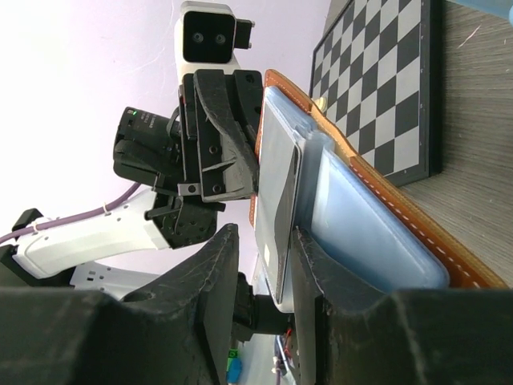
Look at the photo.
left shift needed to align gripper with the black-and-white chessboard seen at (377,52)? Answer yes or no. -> No.
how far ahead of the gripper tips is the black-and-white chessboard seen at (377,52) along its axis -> 30.1 cm.
